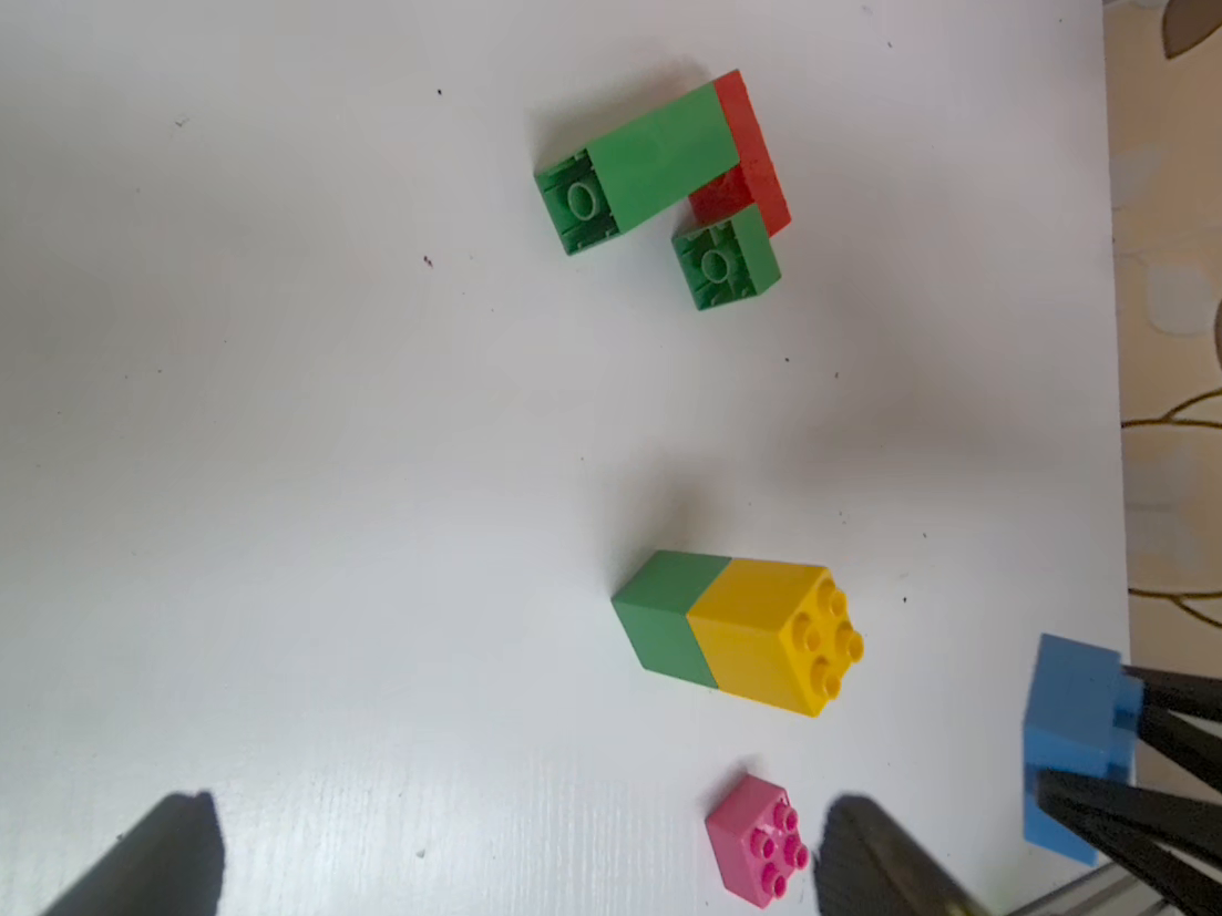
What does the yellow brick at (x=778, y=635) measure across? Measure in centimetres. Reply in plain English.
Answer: Maybe 5.5 cm.
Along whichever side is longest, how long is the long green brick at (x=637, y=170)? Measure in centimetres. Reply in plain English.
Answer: 7.9 cm, roughly.
